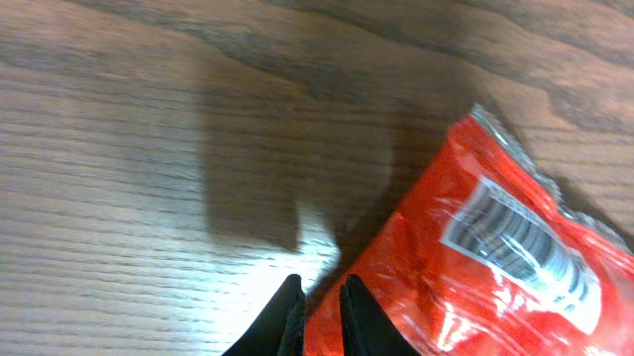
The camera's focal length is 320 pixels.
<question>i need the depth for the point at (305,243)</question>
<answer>Around 10.9 cm</answer>
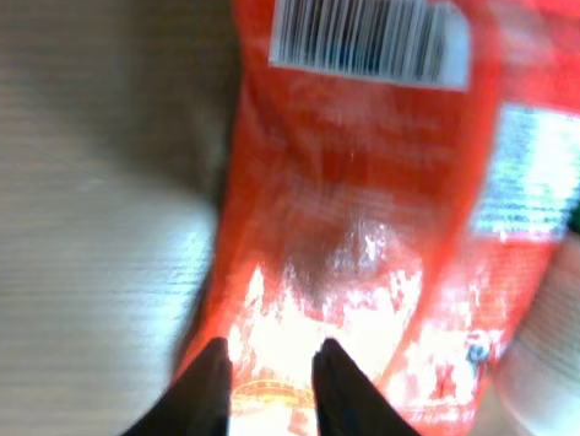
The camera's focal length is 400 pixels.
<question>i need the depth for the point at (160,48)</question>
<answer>Around 11.2 cm</answer>
